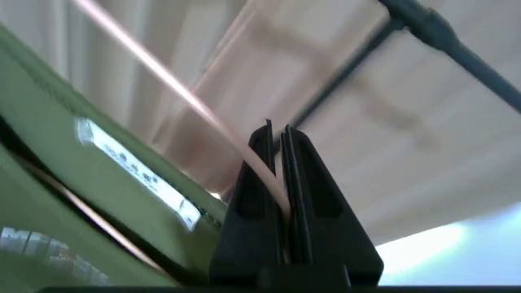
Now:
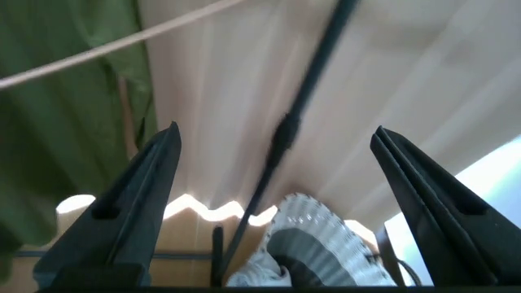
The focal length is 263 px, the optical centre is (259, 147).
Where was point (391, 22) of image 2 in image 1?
[380, 101]
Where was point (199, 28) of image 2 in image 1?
[244, 53]
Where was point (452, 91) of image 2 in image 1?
[414, 169]
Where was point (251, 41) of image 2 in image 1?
[277, 75]
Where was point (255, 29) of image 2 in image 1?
[282, 69]
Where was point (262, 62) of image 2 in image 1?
[279, 93]
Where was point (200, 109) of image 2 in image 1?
[221, 108]
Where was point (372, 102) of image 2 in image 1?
[352, 154]
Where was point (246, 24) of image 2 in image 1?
[277, 64]
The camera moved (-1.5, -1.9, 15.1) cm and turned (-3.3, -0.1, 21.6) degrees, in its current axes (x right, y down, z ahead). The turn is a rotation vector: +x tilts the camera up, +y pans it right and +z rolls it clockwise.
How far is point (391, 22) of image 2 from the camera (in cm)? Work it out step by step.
In image 1: (380, 101)
Lens distortion: small
Corrected for the turn = (380, 101) rotated by (3.3, 0.1, -21.6) degrees = (354, 43)
Parallax in x = 354 - 391 = -37 px
Pixels from centre = 354 - 259 = 95 px
Depth = (focal length * move right - pixels from centre * move ahead) / parallax = (263 * (-1.5) - 95 * 15.1) / (-37) = (-394.5 - 1434.5) / (-37) = -1829 / (-37) = 49.4 cm
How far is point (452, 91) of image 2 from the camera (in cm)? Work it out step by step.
In image 1: (414, 169)
Lens distortion: small
Corrected for the turn = (414, 169) rotated by (3.3, 0.1, -21.6) degrees = (409, 95)
Parallax in x = 409 - 452 = -43 px
Pixels from centre = 409 - 259 = 150 px
Depth = (focal length * move right - pixels from centre * move ahead) / parallax = (263 * (-1.5) - 150 * 15.1) / (-43) = (-394.5 - 2265) / (-43) = -2659.5 / (-43) = 61.8 cm
